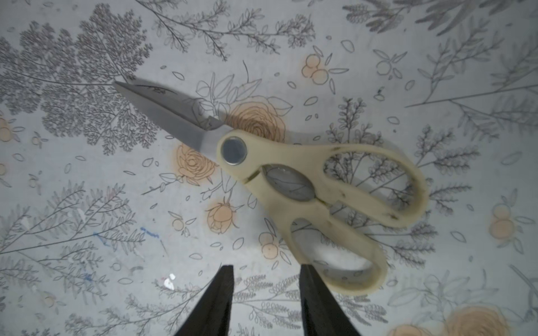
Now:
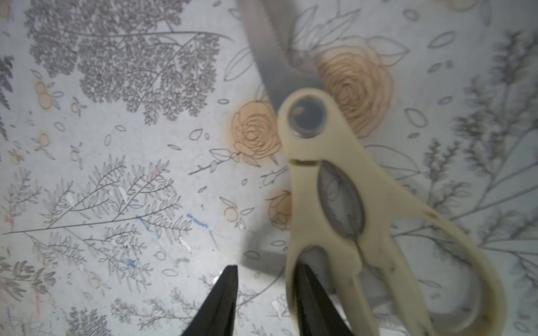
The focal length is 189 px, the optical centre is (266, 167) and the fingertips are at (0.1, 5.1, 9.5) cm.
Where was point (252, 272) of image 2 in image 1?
[196, 271]
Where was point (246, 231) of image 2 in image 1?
[190, 237]
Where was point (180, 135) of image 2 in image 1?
[135, 163]
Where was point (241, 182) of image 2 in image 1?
[185, 199]
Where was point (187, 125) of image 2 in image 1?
[140, 155]
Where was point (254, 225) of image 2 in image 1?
[196, 232]
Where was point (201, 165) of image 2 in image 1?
[152, 186]
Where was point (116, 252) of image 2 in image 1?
[73, 269]
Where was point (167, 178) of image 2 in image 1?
[123, 198]
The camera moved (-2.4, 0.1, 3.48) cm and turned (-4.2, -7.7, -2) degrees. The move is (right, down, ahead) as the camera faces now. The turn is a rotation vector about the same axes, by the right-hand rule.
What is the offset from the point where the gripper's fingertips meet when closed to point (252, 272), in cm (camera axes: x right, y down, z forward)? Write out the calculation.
Same point in image 1: (196, 271)
Lens distortion: small
Without the rotation = (196, 271) rotated by (4.2, 7.7, 2) degrees = (223, 248)
Parallax in x = 223 - 252 = -29 px
Pixels from centre = 223 - 266 = -43 px
Depth = (focal length × move right - pixels from centre × move ahead) / parallax = (189 × (-2.4) - (-43) × 3.48) / (-29) = (-453.6 - (-149.64)) / (-29) = -303.96 / (-29) = 10.5 cm
Right of the camera ≈ -0.8 cm
Down from the camera ≈ 5.5 cm
Offset = (right, down, depth) - fingertips = (-0.8, 5.5, 10.5) - (0.1, 5.1, 9.5) = (-0.9, 0.4, 1.0) cm
Between the fingers? maybe
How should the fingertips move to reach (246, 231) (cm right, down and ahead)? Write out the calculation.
Same point in image 1: (190, 237)
Lens distortion: small
Without the rotation = (190, 237) rotated by (4.2, 7.7, 2) degrees = (218, 217)
Parallax in x = 218 - 246 = -28 px
Pixels from centre = 218 - 266 = -48 px
Depth = (focal length × move right - pixels from centre × move ahead) / parallax = (189 × (-2.4) - (-48) × 3.48) / (-28) = (-453.6 - (-167.04)) / (-28) = -286.56 / (-28) = 10.2 cm
Right of the camera ≈ -1.1 cm
Down from the camera ≈ 3.2 cm
Offset = (right, down, depth) - fingertips = (-1.1, 3.2, 10.2) - (0.1, 5.1, 9.5) = (-1.2, -1.9, 0.7) cm
Between the fingers? maybe
